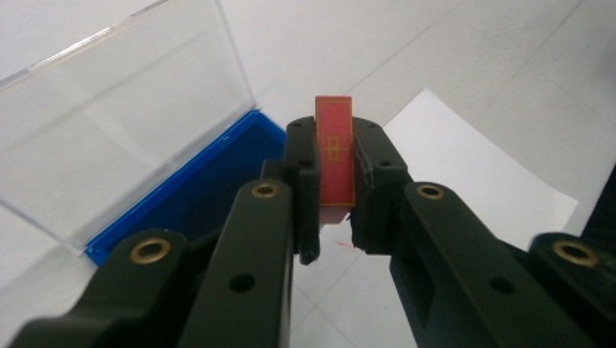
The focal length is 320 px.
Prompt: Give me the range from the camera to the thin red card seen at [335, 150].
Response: Roughly 10.4 cm.

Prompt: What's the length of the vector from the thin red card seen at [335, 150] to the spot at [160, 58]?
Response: Roughly 20.6 cm.

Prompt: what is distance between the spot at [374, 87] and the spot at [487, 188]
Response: Roughly 11.9 cm.

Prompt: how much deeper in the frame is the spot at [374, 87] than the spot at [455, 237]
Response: Roughly 20.2 cm.

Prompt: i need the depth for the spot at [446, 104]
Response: Roughly 26.9 cm.

